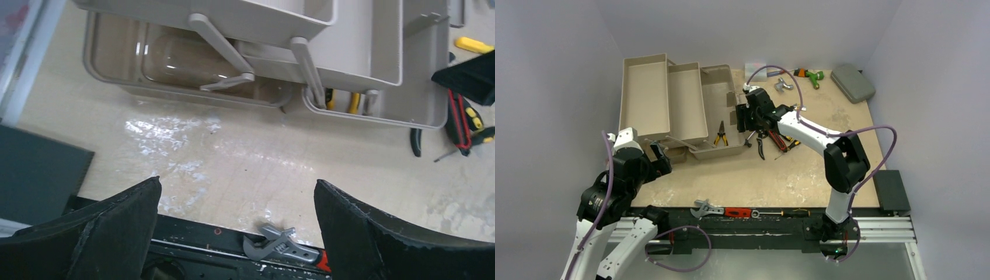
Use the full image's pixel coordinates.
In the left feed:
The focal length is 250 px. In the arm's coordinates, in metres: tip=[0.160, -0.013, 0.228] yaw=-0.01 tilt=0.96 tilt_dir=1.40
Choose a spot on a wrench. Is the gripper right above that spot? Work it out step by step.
Wrench: at (280, 245)
Spot straight below the gripper: (209, 173)
Error right in the picture ≈ 0.106 m
Error up in the picture ≈ -0.105 m
Picture right, in the arm's axes = (cos(yaw), sin(yaw)) = (cos(-0.01), sin(-0.01)) = (1.000, -0.010)
Picture up, in the arm's axes = (-sin(yaw), cos(yaw)) = (0.010, 1.000)
Move = error right × picture right + error up × picture up = 0.106 × (1.000, -0.010) + (-0.105) × (0.010, 1.000) = (0.105, -0.106) m
Target = tip + move = (0.160, -0.013) + (0.105, -0.106) = (0.265, -0.119) m
Length of the move = √(0.105² + (-0.106)²) = 0.149 m
Lined up (within 0.02 m)? 0.149 ≥ 0.02, so no
